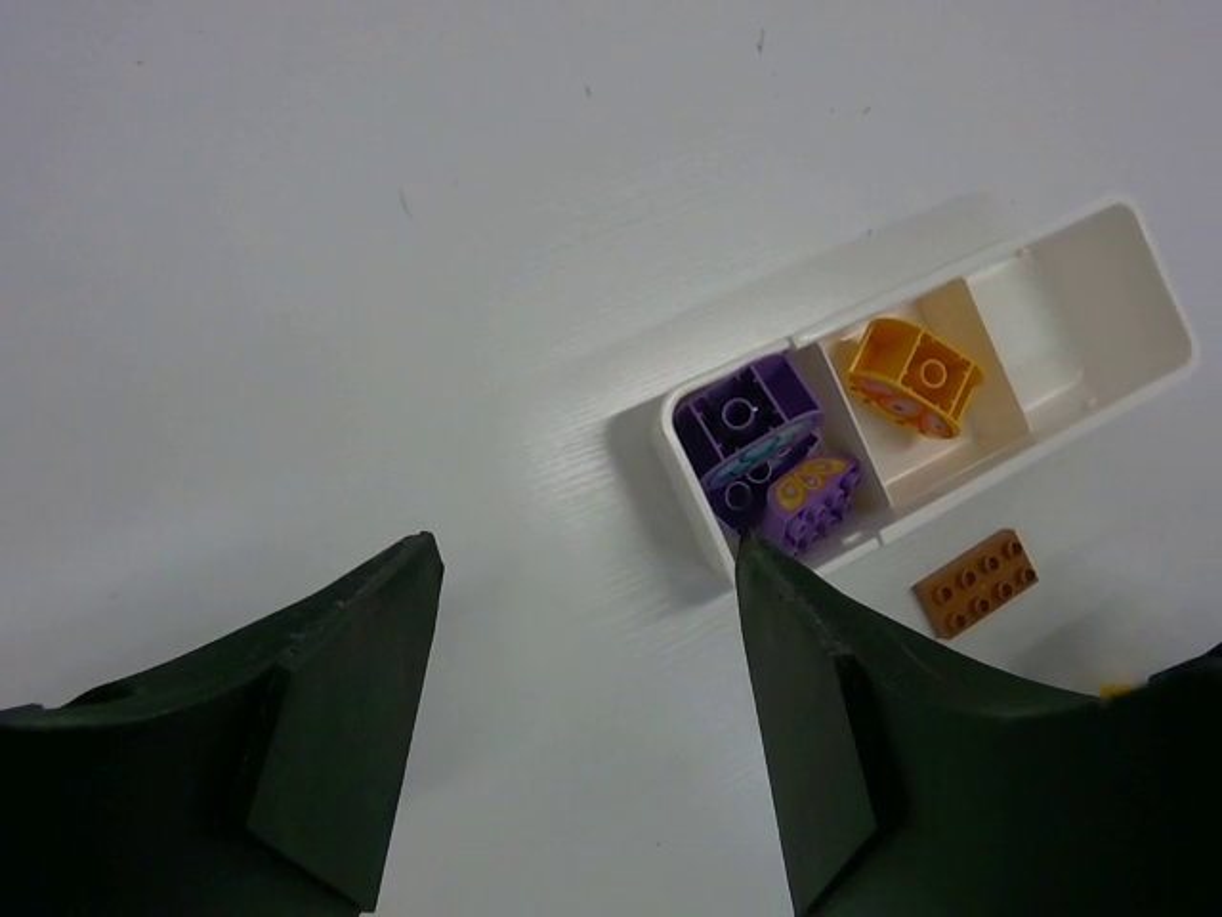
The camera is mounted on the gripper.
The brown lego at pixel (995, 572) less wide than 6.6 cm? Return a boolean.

True

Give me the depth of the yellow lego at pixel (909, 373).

Looks like 35.3 cm.

